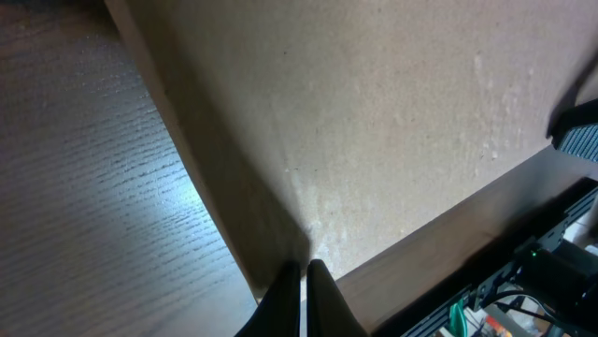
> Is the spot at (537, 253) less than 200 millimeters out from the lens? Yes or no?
no
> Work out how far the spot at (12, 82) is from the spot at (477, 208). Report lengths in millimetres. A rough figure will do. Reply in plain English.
Around 408 millimeters.
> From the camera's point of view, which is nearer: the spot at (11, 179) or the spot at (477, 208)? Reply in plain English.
That's the spot at (11, 179).
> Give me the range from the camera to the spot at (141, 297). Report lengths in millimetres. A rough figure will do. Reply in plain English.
The depth is 190 millimeters.
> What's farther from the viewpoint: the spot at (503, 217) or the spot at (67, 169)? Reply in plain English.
Looks like the spot at (503, 217).
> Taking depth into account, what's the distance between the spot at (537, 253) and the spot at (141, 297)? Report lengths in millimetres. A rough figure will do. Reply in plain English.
Looks like 472 millimeters.
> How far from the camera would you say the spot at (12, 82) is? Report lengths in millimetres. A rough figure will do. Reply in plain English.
Depth: 122 millimeters.
